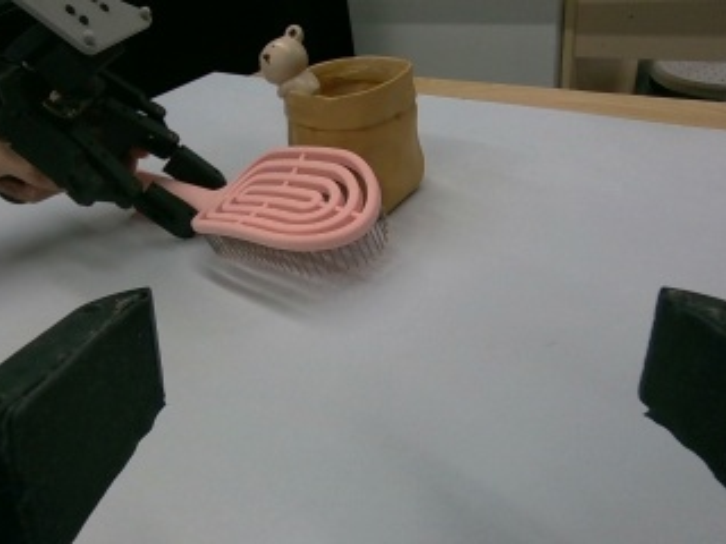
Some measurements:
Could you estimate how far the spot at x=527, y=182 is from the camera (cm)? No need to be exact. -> 30 cm
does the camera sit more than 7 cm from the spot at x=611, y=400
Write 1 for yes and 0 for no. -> 1
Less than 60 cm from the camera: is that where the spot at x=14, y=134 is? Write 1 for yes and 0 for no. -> 1
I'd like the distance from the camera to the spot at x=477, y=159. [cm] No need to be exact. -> 34 cm
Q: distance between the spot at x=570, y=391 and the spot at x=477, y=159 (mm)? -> 196 mm
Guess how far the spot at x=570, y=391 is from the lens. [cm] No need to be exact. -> 18 cm
